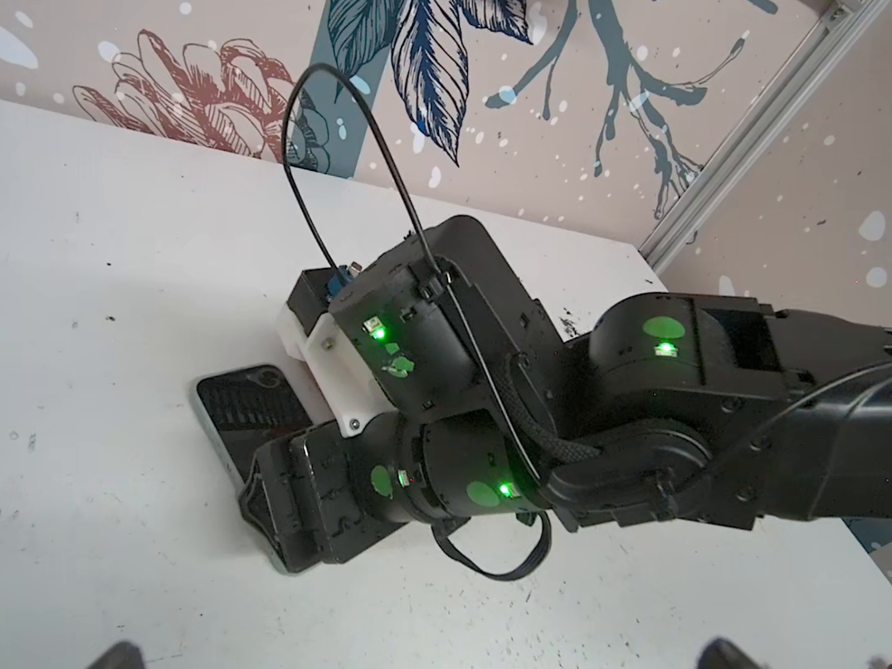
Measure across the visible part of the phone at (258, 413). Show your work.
Real span ~ 7.1 cm
Opposite edges: (210, 439), (296, 394)
Span in pixels = sqrt((296 - 210)**2 + (439 - 394)**2) = 97 px
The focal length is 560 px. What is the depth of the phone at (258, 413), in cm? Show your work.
Depth = focal length * real span / span in pixels = 560 * 7.1 / 97 = 41.0 cm
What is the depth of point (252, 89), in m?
0.608
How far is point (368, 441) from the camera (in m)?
0.293
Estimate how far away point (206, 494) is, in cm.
36.4
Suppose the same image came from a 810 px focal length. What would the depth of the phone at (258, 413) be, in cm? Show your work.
Depth = focal length * real span / span in pixels = 810 * 7.1 / 97 = 59.3 cm
